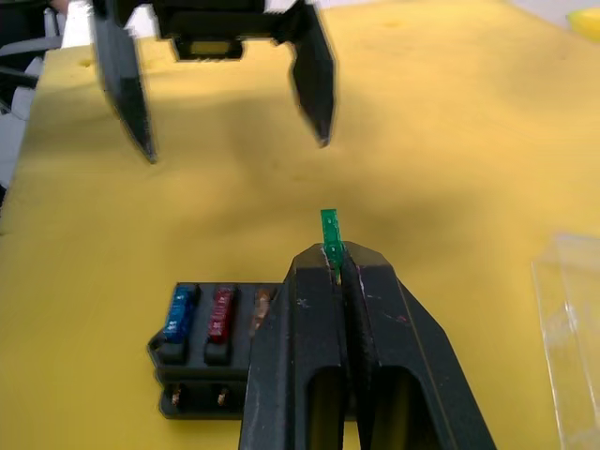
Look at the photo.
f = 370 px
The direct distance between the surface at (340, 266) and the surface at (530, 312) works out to 0.11 m.
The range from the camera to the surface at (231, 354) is 0.12 m.
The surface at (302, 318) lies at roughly 0.06 m from the camera.
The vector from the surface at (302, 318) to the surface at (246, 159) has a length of 0.17 m.
